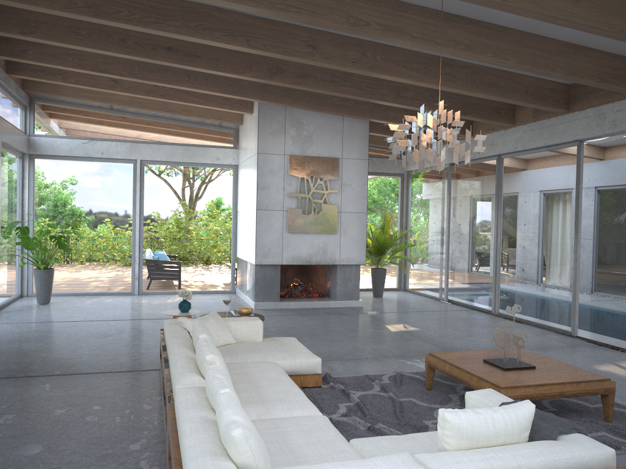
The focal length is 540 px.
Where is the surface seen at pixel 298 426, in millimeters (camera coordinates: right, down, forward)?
(-84, 1124, 3170)

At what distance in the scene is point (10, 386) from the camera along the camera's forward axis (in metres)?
4.78

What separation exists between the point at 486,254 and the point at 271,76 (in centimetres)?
493

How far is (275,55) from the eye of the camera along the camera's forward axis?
6361mm

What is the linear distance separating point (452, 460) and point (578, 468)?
0.60 meters

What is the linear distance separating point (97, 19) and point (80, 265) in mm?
5957

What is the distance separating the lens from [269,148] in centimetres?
932

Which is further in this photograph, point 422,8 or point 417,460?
point 422,8

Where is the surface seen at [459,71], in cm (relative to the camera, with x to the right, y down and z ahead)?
(189, -212, 701)

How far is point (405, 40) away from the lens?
5.50 meters

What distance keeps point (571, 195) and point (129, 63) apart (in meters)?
6.71

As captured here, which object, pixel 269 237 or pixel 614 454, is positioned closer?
pixel 614 454

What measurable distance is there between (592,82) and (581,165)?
5.31 feet

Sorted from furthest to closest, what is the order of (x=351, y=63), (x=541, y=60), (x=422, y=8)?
(x=351, y=63)
(x=541, y=60)
(x=422, y=8)

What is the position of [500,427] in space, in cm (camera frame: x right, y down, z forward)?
(86, 88, 248)

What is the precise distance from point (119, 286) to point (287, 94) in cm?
513

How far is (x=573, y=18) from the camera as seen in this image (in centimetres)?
466

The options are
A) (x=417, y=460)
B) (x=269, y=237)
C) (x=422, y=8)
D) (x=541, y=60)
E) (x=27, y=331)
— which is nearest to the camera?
(x=417, y=460)

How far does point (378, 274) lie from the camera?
11.1 meters

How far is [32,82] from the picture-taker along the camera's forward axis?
380 inches

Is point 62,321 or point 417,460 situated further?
point 62,321

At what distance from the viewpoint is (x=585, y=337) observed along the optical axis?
7.56 metres

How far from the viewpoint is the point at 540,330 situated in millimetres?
8016
